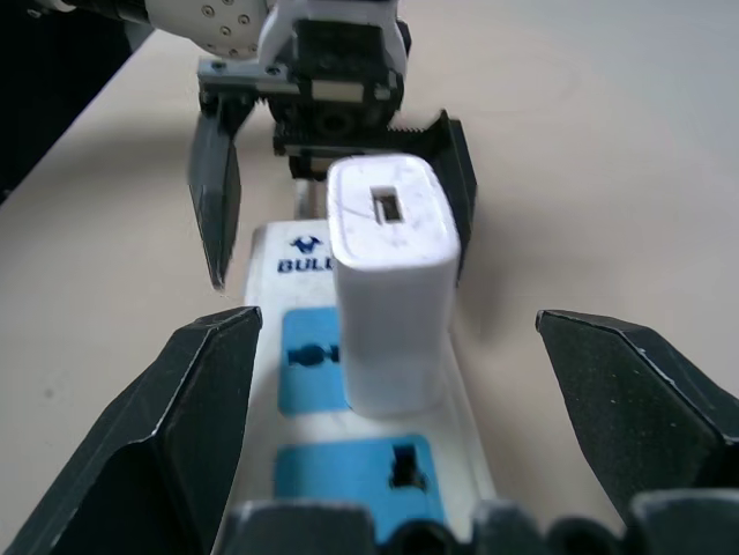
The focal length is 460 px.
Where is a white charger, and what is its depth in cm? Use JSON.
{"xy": [394, 236], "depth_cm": 8.4}
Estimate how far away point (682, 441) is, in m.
0.061
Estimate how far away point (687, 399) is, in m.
0.062
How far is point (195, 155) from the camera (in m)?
0.156
